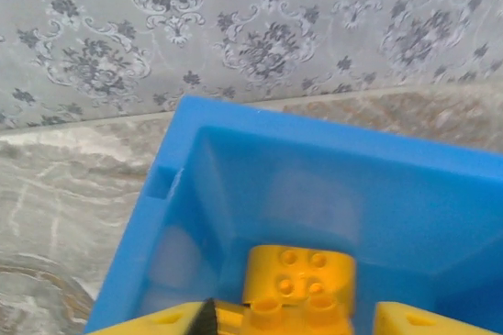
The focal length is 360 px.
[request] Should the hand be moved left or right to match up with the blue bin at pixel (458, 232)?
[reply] Right
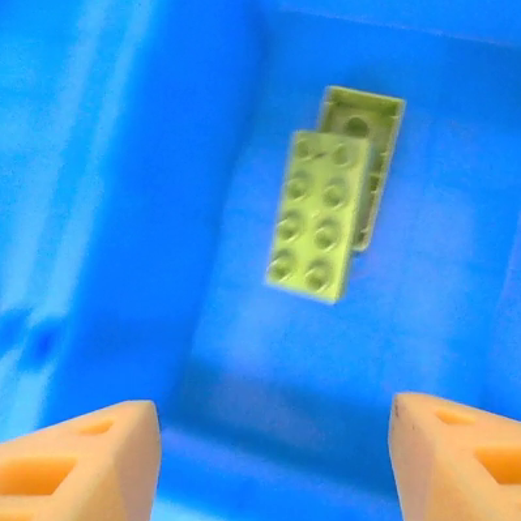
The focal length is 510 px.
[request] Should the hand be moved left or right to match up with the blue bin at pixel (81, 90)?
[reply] Left
